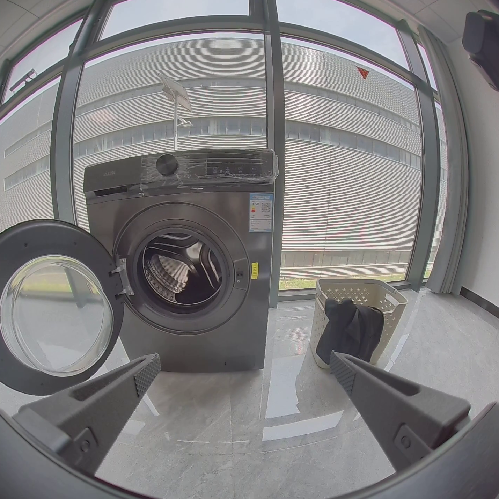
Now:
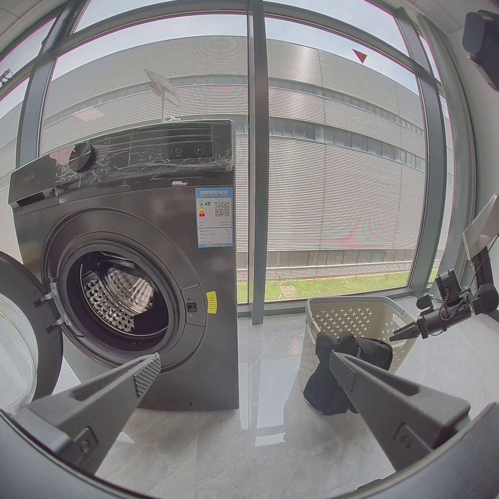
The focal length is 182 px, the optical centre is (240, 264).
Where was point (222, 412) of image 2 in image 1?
[249, 372]
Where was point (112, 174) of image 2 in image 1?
[192, 180]
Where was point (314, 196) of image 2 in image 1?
[321, 199]
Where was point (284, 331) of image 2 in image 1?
[295, 313]
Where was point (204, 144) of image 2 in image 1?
[256, 165]
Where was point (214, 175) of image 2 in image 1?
[262, 185]
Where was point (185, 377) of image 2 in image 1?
[225, 336]
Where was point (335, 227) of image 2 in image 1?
[339, 225]
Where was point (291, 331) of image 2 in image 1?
[302, 314]
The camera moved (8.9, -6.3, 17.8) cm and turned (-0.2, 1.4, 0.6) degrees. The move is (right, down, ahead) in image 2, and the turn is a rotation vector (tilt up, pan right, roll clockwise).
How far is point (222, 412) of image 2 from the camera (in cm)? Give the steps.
Match in image 1: (249, 372)
Lens distortion: too large to triangulate
Depth by eye ≈ 54.3 cm
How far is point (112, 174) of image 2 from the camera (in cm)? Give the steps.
Match in image 1: (192, 180)
Lens distortion: too large to triangulate
Depth by eye ≈ 26.5 cm
